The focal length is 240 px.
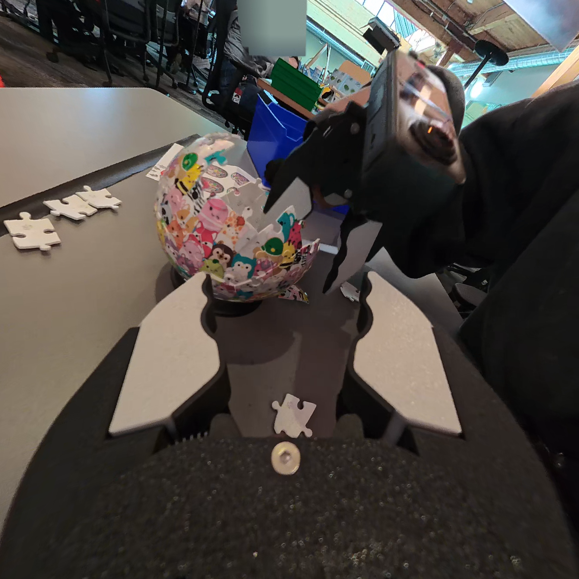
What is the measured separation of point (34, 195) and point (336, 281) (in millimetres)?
278

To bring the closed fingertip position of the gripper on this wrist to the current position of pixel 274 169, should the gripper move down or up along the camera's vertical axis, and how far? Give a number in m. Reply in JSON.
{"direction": "up", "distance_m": 0.094}

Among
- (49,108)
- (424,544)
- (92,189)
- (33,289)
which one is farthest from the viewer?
(49,108)

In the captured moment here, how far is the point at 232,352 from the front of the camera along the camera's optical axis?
19.4 centimetres

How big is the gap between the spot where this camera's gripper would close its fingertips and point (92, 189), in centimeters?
24.1

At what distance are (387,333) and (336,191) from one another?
13.7 centimetres

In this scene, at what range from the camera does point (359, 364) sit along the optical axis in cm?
7.3

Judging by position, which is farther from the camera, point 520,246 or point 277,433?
point 520,246

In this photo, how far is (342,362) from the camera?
9.47 inches

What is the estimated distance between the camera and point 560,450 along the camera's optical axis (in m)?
0.27

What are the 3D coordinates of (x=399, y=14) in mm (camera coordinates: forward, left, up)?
(4894, -2221, 5538)

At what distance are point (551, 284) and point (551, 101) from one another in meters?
0.20

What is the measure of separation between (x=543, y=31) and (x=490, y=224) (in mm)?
4707

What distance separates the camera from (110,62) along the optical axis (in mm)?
2367

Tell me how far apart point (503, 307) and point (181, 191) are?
39.7cm

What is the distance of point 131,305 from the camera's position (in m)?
0.18

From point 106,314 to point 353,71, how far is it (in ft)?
9.06

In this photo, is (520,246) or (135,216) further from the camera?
(520,246)

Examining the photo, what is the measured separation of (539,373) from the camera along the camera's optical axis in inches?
10.88

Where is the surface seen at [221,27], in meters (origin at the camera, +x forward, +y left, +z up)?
(1.587, 0.446, 1.711)

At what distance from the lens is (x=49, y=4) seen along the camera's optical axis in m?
2.01

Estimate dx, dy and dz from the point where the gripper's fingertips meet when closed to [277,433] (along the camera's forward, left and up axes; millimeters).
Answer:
(23, 7, -108)

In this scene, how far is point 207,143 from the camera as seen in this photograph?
6.04 inches

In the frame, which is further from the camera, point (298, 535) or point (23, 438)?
point (23, 438)

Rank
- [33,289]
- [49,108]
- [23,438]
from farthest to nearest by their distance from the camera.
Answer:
[49,108]
[33,289]
[23,438]

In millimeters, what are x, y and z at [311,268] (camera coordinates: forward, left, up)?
(336, -31, 29)

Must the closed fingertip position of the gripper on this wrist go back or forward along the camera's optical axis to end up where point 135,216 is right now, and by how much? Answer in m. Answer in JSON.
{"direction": "forward", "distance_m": 0.104}
